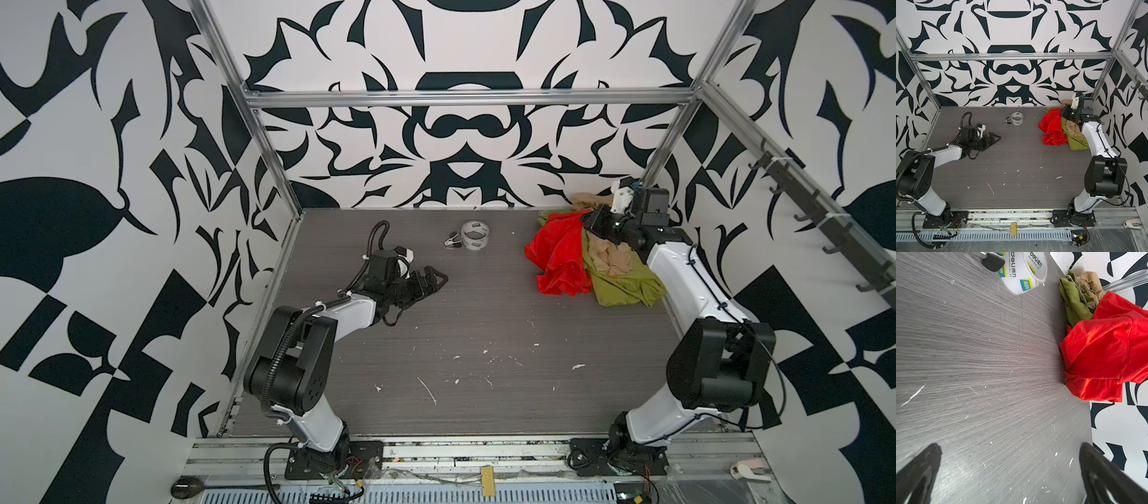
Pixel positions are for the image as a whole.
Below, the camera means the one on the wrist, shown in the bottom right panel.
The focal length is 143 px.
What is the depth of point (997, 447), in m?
0.20
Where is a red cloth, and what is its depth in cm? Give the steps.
Location: (1108, 352)
Edges: (1090, 319), (1146, 377)
Apparent span = √((1146 - 1090)² + (377 - 319)²) = 81 px
Actual span ≈ 17.5 cm
Depth = focal length · actual span / apparent span = 143 · 17.5 / 81 = 30.9 cm
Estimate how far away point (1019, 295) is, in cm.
27.4
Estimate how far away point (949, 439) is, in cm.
15.0
